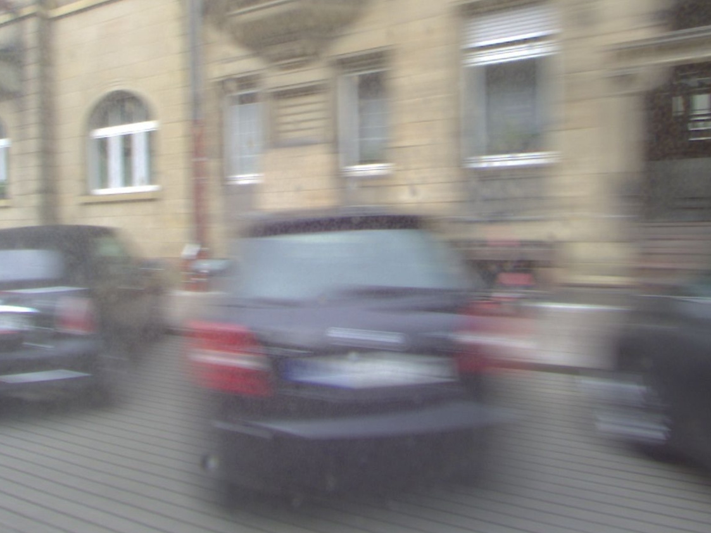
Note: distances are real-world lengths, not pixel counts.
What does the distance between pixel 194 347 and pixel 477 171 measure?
14.3 ft

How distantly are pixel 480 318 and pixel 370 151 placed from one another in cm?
719

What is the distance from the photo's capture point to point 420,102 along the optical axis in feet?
28.6

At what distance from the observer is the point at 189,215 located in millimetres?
10811

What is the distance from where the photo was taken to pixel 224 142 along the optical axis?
1052 cm

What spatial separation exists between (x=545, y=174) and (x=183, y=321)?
16.2 ft

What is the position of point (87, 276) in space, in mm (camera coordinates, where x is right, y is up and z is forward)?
(-2110, -81, 4726)

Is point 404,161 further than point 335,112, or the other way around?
point 335,112

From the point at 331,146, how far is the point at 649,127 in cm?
501

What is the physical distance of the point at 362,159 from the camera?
9.78 metres

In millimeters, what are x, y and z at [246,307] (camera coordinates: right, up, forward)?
(-494, -177, 2780)

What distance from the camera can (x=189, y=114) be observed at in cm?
1067

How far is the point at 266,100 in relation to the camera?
32.5 feet

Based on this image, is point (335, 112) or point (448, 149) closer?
point (448, 149)

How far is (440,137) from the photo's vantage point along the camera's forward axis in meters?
8.60

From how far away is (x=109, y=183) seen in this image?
12.2m

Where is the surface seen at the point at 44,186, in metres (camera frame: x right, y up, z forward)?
(-6.33, 1.56, 12.11)

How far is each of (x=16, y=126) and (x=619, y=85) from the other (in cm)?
1123

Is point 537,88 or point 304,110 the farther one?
point 304,110

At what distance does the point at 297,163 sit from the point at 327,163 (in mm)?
572

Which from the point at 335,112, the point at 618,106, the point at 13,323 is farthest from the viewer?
the point at 335,112

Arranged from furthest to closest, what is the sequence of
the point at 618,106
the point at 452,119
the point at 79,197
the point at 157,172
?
1. the point at 79,197
2. the point at 157,172
3. the point at 452,119
4. the point at 618,106

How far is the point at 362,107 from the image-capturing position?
9.89m
